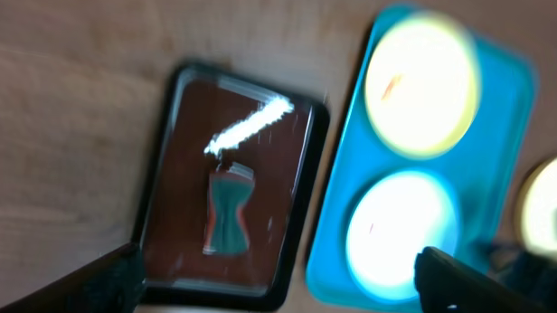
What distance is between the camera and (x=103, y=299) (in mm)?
75

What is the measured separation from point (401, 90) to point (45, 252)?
18.94 inches

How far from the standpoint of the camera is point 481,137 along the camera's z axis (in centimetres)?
45.8

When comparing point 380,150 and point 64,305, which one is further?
point 380,150

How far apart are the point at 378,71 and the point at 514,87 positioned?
0.832 feet

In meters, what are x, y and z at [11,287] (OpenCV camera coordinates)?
(-0.286, 0.140, 0.315)

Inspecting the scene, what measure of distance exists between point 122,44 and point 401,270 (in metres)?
0.47

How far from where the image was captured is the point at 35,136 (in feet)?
1.02

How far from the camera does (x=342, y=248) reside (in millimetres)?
411

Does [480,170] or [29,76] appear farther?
[480,170]

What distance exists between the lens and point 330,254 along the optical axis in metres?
0.41

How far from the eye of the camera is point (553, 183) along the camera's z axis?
1.648 feet

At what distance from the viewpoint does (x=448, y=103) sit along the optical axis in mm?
431

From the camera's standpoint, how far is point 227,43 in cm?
35.3

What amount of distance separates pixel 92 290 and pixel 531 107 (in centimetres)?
63.4

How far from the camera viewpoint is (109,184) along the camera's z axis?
0.33 metres

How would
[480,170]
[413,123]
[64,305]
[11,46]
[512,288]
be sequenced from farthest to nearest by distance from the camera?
[480,170] > [413,123] > [512,288] > [11,46] > [64,305]

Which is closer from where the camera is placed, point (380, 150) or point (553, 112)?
point (380, 150)

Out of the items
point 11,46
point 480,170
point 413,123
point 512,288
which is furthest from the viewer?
point 480,170

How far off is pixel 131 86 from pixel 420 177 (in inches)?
15.93

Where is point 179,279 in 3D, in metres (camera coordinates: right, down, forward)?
(-0.120, 0.150, 0.356)

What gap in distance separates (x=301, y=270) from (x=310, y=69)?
0.27m

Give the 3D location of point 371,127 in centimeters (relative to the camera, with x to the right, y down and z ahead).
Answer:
(12.9, -4.1, 40.7)
